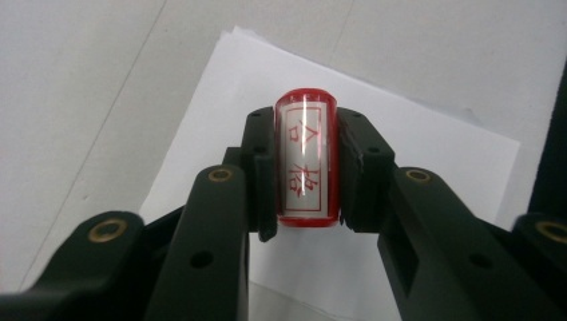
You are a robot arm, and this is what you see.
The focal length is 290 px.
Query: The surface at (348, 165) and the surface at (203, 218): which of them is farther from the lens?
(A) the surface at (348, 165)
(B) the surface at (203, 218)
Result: (A)
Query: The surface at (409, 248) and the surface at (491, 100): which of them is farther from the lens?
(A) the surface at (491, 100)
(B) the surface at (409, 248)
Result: (A)
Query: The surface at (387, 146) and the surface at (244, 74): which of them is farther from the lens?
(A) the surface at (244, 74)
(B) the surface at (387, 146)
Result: (A)
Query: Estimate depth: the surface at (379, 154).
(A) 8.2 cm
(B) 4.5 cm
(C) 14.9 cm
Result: (A)
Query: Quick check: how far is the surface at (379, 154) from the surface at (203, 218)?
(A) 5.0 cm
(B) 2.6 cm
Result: (A)
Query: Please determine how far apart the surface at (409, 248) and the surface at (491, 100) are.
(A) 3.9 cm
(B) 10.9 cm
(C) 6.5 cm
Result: (B)
